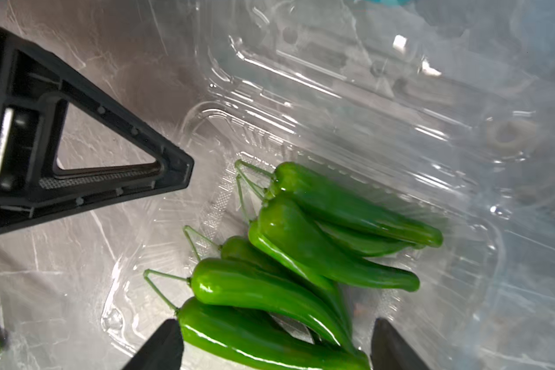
Which side of the photo is the container @ (500, 106) on, left or right?

Right

Suppose the lens faces south horizontally: is the container @ (500, 106) more to the east or west of the image centre?

West

